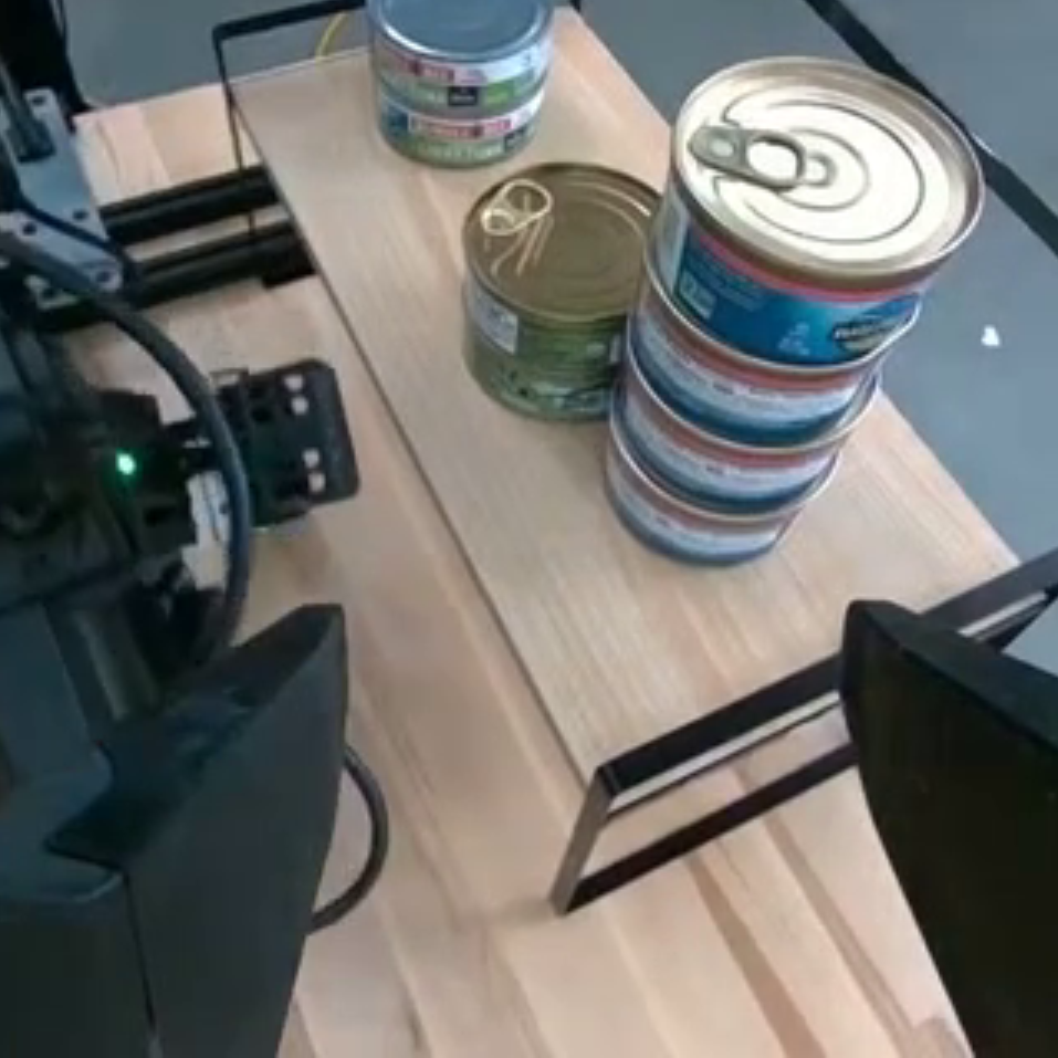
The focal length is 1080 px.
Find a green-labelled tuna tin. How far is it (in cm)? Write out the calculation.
Location: (558, 227)
Edges: (523, 413), (568, 162)
Size in the image = sqrt((568 - 523)^2 + (413 - 162)^2) = 255 px
Physical size: about 10.3 cm
Depth = focal length * physical size / size in the image = 1080 * 10.3 / 255 = 43.6 cm
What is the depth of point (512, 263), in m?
0.409
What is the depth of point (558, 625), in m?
0.395
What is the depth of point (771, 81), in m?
0.315
